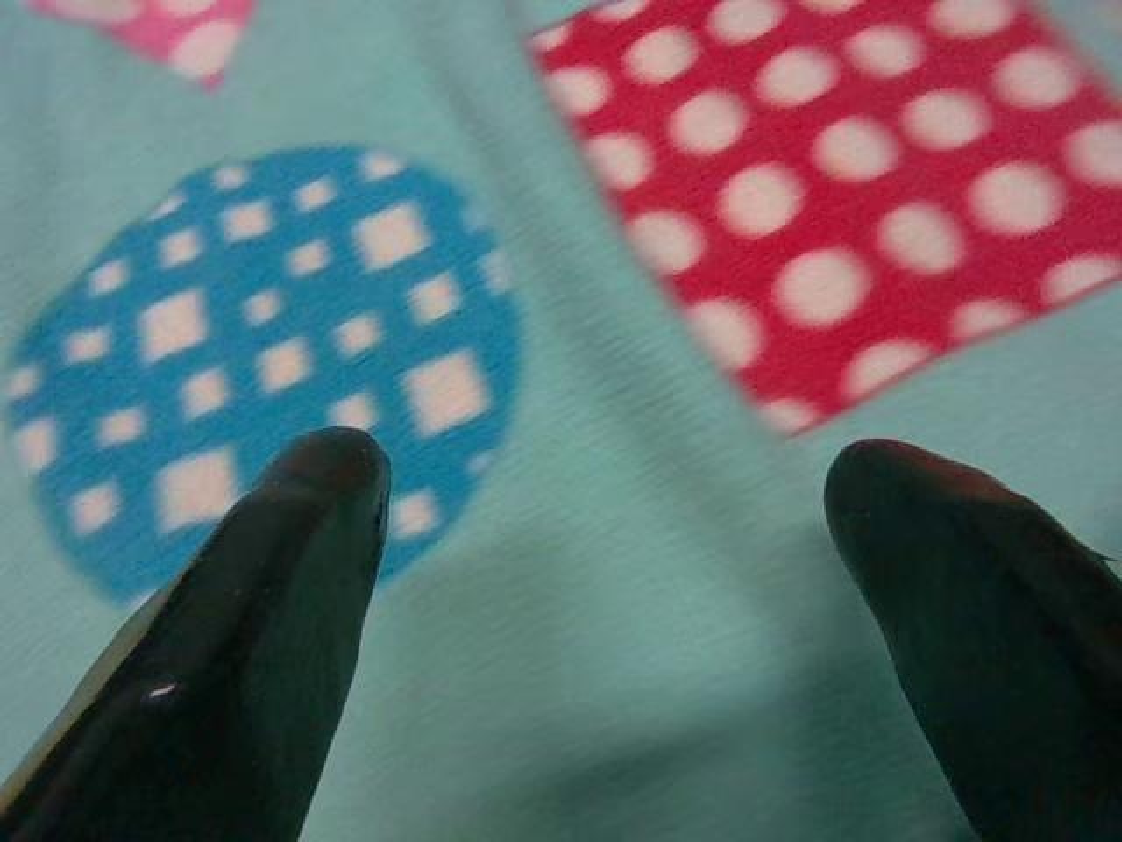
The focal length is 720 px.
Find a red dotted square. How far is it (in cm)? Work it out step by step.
Pixel: (842, 195)
Opposite edges: (638, 246), (1061, 41)
Size in pixels = sqrt((1061 - 638)^2 + (246 - 41)^2) = 470 px
Physical size: about 9.6 cm
Distance = focal length * physical size / size in pixels = 720 * 9.6 / 470 = 14.7 cm
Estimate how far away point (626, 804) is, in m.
0.111
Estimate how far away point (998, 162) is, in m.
0.141
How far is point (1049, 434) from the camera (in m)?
0.123
